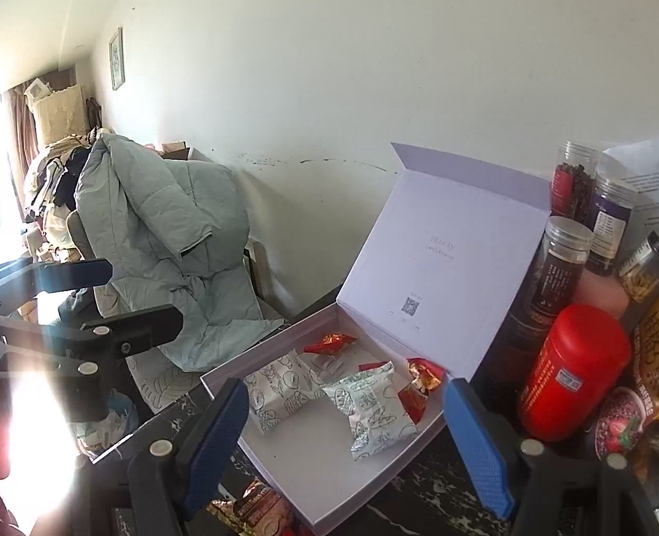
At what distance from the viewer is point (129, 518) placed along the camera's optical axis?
228mm

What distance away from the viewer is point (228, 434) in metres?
0.086

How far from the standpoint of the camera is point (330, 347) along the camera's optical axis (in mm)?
402

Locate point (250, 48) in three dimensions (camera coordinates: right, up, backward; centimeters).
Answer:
(-20.7, 56.9, -67.1)

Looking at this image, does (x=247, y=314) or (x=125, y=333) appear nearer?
(x=125, y=333)

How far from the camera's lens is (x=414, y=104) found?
0.485 metres

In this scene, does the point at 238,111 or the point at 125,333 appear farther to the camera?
the point at 238,111

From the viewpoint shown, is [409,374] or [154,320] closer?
[154,320]

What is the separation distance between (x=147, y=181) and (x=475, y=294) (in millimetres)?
806

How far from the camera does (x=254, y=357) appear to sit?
0.399 meters

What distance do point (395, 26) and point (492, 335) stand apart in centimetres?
51.0

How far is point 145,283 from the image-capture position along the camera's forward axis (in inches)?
27.66

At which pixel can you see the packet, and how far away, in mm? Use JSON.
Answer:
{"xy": [259, 515], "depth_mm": 219}

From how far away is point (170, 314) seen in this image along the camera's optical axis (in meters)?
0.142

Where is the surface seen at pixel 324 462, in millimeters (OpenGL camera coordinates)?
(-8, -213, -307)

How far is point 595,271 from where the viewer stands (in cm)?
30.2

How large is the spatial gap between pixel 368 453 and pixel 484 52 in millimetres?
560

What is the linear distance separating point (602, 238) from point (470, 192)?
0.604 ft
